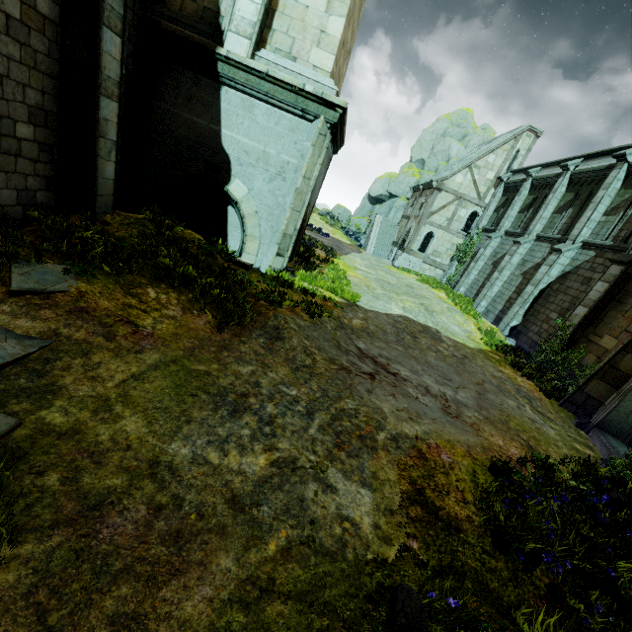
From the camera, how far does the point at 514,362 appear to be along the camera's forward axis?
1198cm

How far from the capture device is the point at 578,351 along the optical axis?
12.2m

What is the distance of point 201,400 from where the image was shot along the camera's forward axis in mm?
4402

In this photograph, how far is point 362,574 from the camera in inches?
117

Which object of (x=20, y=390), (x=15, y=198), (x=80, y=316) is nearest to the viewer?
(x=20, y=390)

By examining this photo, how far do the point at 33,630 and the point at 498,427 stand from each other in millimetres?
7605

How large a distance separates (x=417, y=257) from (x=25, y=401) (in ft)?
89.4

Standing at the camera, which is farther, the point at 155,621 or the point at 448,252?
the point at 448,252

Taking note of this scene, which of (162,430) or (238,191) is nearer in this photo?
(162,430)

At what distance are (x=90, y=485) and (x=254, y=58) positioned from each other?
9259mm

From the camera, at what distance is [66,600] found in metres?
2.26

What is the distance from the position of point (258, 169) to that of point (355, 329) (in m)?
5.19

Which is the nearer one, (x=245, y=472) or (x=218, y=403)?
(x=245, y=472)

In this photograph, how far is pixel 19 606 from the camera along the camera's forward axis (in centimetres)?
215

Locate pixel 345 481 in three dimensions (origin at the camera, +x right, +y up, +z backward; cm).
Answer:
(36, -204, -391)

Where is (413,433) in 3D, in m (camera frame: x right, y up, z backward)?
(1.68, -2.02, -5.45)

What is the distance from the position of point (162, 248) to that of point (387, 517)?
671 cm

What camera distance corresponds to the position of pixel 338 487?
3789 mm

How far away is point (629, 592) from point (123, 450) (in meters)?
6.06

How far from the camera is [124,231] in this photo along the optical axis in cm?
716

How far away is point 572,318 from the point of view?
517 inches

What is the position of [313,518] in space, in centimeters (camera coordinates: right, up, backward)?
(-3, -213, -332)

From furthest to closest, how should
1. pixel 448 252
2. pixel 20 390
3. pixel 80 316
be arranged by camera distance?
pixel 448 252 → pixel 80 316 → pixel 20 390
